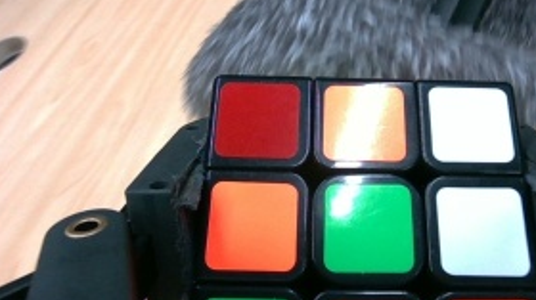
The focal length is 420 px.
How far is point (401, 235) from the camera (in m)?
0.071
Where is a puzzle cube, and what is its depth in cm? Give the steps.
Pixel: (368, 232)
Opposite edges: (198, 230), (531, 230)
Apparent size = 531 - 198 = 333 px
True size ~ 5.8 cm
Distance from the camera = focal length * true size / apparent size = 420 * 5.8 / 333 = 7.3 cm
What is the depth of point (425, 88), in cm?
8.3
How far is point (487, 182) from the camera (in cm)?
7.6
